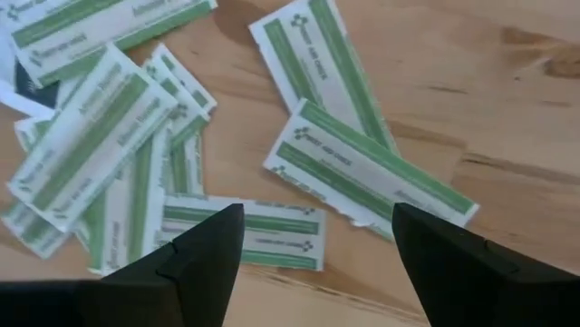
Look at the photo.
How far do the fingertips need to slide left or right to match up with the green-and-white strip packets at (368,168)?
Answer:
right 0.9 in
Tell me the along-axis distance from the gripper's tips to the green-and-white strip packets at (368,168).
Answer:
roughly 1.0 in
